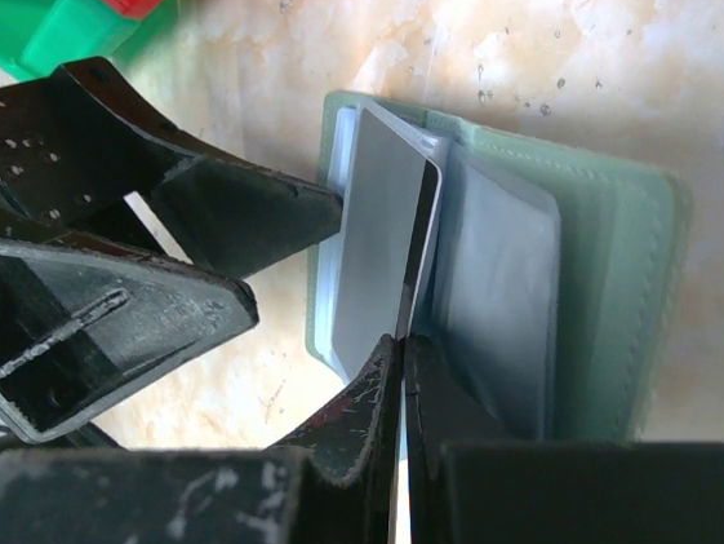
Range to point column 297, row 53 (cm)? Point column 297, row 53 sits about 21.5 centimeters away.
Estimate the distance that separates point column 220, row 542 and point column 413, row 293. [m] About 0.103 meters, straight-line.
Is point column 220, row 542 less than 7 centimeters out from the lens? Yes
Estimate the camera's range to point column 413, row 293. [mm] The depth is 132 millimeters.
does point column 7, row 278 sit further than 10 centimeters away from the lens Yes
